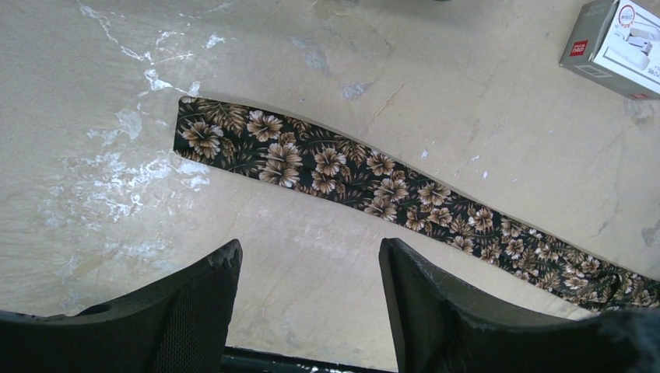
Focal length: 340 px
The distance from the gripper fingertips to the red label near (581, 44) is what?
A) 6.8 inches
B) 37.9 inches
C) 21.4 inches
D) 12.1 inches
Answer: D) 12.1 inches
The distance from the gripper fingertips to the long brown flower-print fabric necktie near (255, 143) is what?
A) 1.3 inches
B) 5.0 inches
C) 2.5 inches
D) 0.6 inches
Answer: B) 5.0 inches
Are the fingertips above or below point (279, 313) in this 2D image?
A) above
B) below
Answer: A) above
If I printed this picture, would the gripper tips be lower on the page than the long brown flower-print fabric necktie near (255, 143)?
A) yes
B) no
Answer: A) yes
